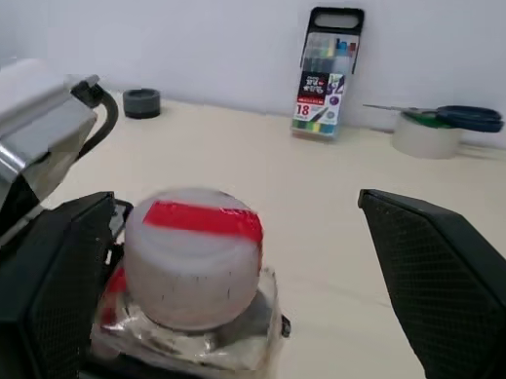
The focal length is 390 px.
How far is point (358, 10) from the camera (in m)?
0.575
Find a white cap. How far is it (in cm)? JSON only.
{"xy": [191, 280], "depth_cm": 9.7}
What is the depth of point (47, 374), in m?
0.062
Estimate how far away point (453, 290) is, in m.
0.067
